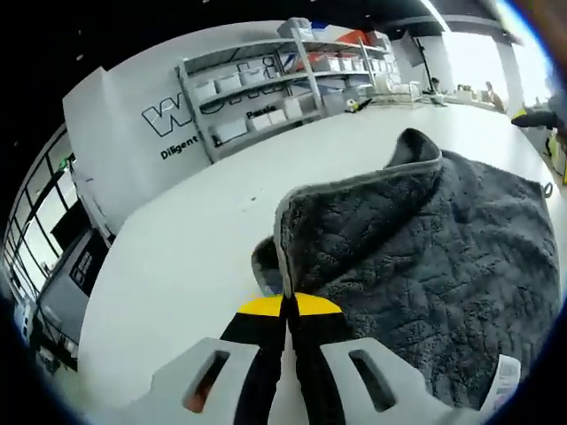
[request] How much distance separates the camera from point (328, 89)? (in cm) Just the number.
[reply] 280.2
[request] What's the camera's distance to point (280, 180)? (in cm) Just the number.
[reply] 39.0
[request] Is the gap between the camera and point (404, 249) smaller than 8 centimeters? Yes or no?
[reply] no
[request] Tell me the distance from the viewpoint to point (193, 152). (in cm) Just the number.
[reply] 212.0
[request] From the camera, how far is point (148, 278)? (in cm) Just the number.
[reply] 23.5
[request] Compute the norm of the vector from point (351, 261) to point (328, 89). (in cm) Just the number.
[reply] 355.3
